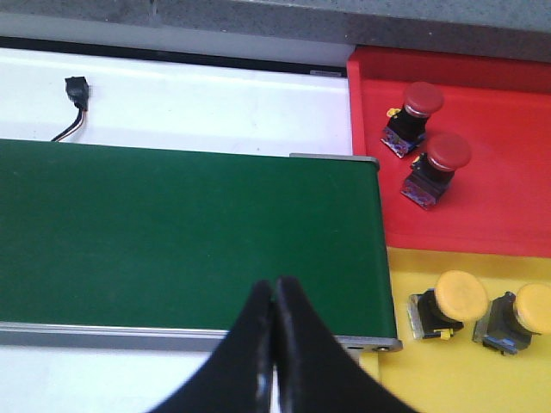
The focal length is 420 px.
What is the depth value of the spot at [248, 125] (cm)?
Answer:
46.3
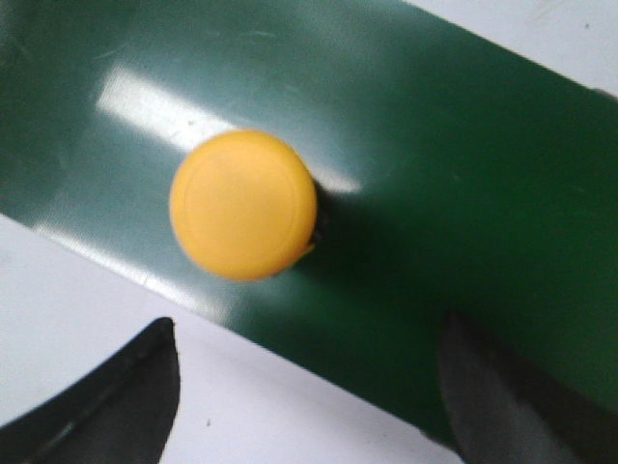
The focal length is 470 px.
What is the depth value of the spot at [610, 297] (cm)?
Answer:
18.9
